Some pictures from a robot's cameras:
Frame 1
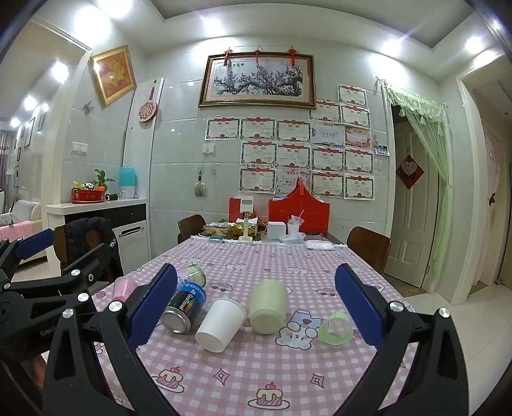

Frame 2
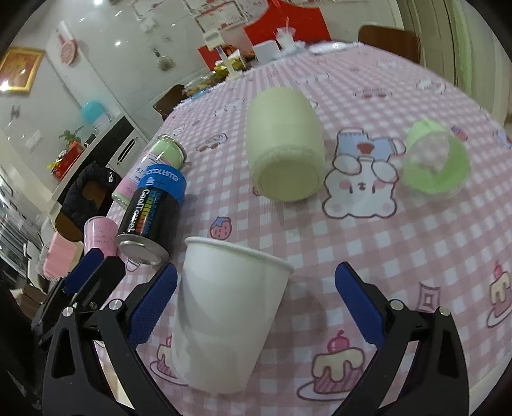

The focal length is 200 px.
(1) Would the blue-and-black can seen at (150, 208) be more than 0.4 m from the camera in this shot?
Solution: no
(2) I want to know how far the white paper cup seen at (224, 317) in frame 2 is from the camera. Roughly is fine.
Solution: 0.09 m
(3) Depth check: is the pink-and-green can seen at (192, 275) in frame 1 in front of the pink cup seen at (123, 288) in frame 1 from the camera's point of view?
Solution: no
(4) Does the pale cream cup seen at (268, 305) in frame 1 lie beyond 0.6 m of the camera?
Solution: no
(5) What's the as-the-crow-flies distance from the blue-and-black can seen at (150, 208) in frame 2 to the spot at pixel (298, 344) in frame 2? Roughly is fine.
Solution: 0.18 m
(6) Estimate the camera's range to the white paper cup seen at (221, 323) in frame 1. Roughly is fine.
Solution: 0.28 m
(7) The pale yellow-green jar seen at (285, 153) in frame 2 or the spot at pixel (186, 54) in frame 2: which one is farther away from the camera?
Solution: the spot at pixel (186, 54) in frame 2
